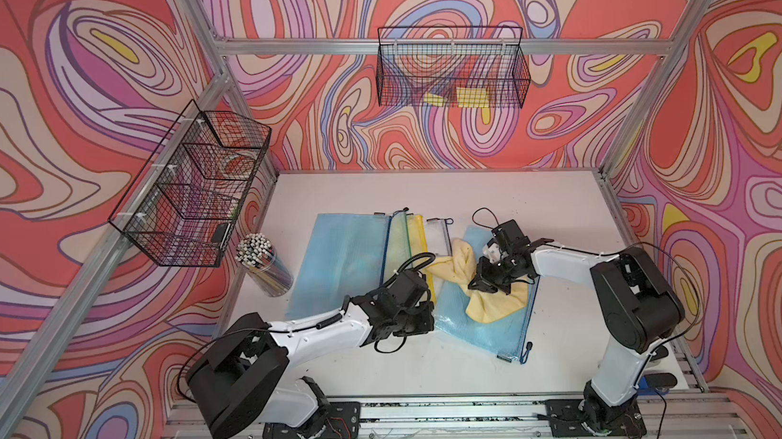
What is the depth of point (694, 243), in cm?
86.6
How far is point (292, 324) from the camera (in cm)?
50.2
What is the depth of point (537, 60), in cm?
97.9
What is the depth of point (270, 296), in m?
0.93
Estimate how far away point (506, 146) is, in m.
1.20
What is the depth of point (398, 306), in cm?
66.5
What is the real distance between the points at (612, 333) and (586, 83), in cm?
76.4
